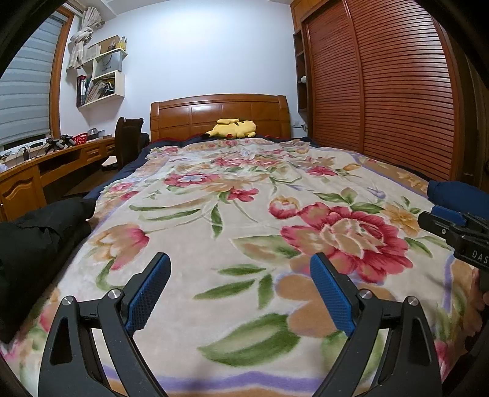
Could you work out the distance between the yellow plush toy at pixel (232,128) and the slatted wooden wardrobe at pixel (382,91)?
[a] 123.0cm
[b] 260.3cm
a
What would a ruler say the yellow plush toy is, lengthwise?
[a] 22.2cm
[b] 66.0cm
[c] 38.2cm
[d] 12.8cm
c
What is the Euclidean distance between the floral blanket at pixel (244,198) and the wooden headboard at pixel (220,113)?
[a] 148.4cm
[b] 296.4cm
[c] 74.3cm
a
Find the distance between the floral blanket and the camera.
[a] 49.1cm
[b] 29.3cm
a
